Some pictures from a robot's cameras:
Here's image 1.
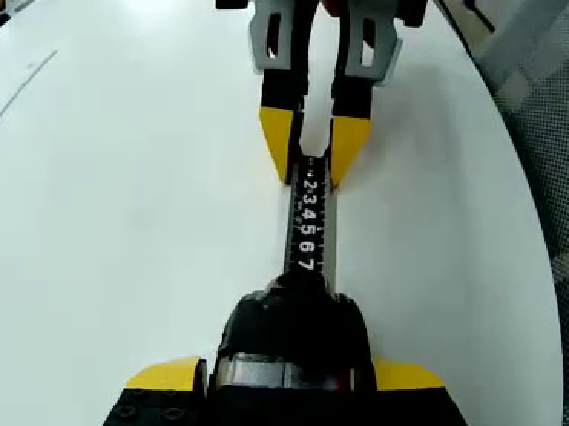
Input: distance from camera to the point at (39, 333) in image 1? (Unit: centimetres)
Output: 16.3
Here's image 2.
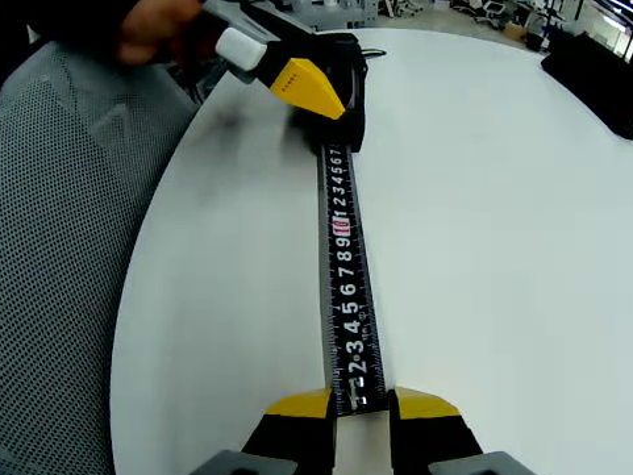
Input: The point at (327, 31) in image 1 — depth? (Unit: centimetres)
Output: 31.6
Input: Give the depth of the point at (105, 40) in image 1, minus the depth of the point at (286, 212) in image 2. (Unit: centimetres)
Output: 18.6
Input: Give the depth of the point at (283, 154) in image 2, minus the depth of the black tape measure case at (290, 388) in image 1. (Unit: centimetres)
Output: 14.8
